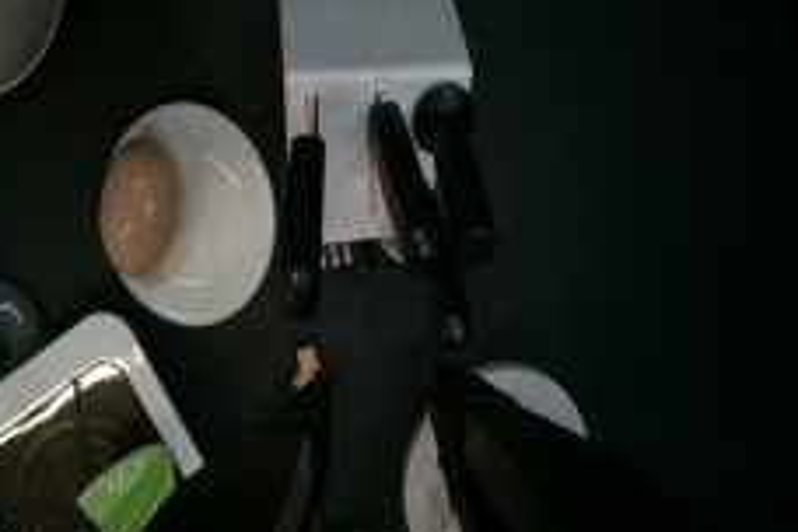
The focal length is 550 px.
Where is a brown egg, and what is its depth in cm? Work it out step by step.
Location: (141, 194)
Opposite edges: (104, 202), (176, 214)
Size in the image = √((176 − 104)² + (214 − 202)²) = 73 px
Actual size ≈ 3.7 cm
Depth = focal length × actual size ÷ size in the image = 550 × 3.7 ÷ 73 = 27.9 cm
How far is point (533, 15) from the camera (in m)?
0.33
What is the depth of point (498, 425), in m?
0.10
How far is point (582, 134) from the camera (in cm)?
35.2
